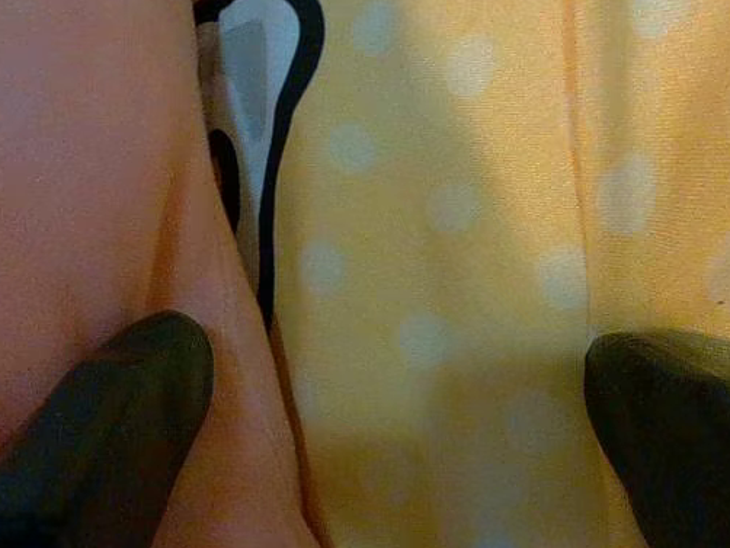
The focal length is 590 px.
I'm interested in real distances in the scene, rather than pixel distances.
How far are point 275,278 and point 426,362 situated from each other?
1.37 inches

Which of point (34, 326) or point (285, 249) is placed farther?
point (285, 249)

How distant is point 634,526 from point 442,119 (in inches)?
2.95

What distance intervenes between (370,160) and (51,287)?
0.192ft

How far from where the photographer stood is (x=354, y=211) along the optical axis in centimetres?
11.3

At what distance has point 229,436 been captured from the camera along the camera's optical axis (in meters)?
0.105

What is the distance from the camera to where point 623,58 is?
9.3 centimetres

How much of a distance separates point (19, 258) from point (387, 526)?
7.6cm

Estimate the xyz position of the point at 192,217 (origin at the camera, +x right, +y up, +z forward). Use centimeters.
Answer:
(-3.2, 1.0, 10.9)

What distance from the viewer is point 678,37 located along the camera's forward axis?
0.089m

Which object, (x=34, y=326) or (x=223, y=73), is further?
(x=223, y=73)

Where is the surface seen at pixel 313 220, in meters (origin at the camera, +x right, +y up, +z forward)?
(-0.010, 0.010, 0.115)

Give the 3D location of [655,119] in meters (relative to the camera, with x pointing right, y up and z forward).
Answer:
(0.045, 0.024, 0.092)

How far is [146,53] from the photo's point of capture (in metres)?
0.104

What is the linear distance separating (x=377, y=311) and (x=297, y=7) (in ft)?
0.223

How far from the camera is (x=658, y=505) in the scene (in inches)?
3.17

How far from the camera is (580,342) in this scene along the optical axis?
0.101m

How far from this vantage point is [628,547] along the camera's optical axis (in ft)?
0.306

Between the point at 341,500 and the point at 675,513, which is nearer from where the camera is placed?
the point at 675,513

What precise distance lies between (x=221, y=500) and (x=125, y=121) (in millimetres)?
67

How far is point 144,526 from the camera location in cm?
7.5
